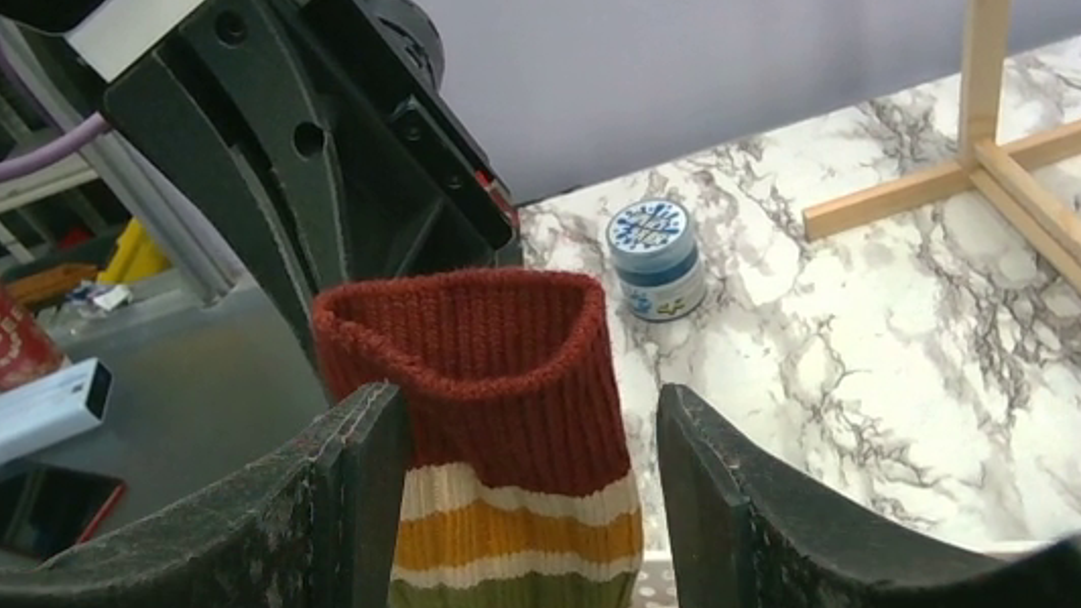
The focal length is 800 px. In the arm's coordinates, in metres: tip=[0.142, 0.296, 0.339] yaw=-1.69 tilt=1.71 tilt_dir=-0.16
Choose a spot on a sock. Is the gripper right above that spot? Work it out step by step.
Sock: pixel (519, 556)
Going straight down, the gripper lands at: (527, 403)
Gap right in the picture ~ -0.014 m
Gap up in the picture ~ -0.006 m
Picture right, in the arm's axes = (cos(yaw), sin(yaw)) = (cos(-1.69), sin(-1.69)) = (-0.119, -0.993)
Picture up, in the arm's axes = (-sin(yaw), cos(yaw)) = (0.993, -0.119)
Move = gap right * picture right + gap up * picture up = -0.014 * (-0.119, -0.993) + (-0.006) * (0.993, -0.119) = (-0.004, 0.015) m
Goal = tip + move = (0.142, 0.296) + (-0.004, 0.015) = (0.138, 0.311) m
Length of the move = sqrt((-0.004)**2 + 0.015**2) = 0.016 m
Lined up (within 0.02 m)? 0.016 < 0.02, so yes
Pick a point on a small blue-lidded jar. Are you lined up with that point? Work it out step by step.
Small blue-lidded jar: pixel (655, 251)
Going straight down, the gripper lands at: (527, 403)
Gap right in the picture ~ 0.011 m
Gap up in the picture ~ 0.352 m
Picture right, in the arm's axes = (cos(yaw), sin(yaw)) = (cos(-1.69), sin(-1.69)) = (-0.119, -0.993)
Picture up, in the arm's axes = (-sin(yaw), cos(yaw)) = (0.993, -0.119)
Move = gap right * picture right + gap up * picture up = 0.011 * (-0.119, -0.993) + 0.352 * (0.993, -0.119) = (0.348, -0.053) m
Goal = tip + move = (0.142, 0.296) + (0.348, -0.053) = (0.490, 0.243) m
Length of the move = sqrt(0.348**2 + (-0.053)**2) = 0.352 m
Lined up (within 0.02 m)? 0.352 >= 0.02, so no
